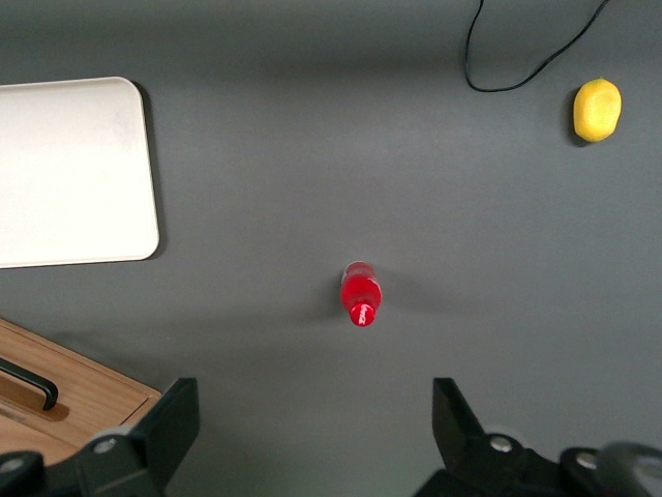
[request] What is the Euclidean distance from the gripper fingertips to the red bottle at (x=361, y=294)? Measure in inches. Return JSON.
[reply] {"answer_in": 12.2}
